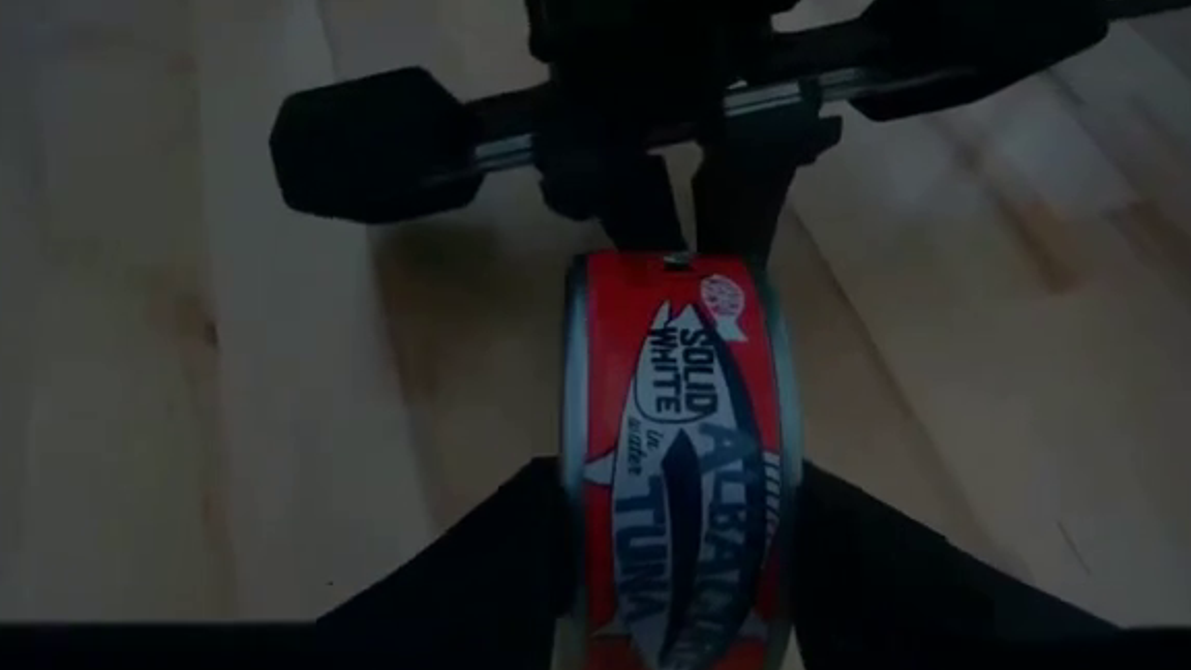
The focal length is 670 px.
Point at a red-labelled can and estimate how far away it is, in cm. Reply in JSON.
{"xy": [683, 453], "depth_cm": 8.9}
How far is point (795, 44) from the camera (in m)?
0.151
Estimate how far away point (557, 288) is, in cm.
20.1
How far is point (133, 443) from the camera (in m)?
0.167
